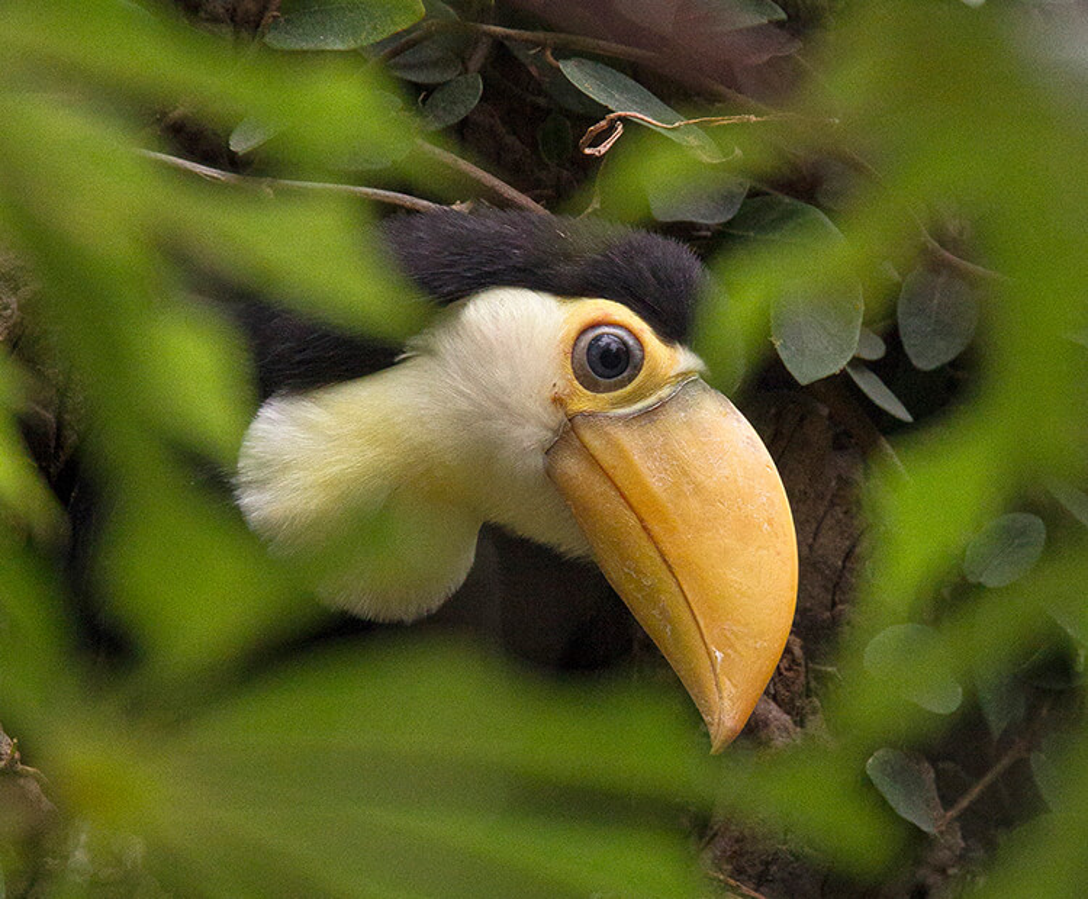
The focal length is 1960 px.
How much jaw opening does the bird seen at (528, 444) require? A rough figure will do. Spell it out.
twelve centimetres

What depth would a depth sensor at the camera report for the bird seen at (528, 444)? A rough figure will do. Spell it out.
forty centimetres

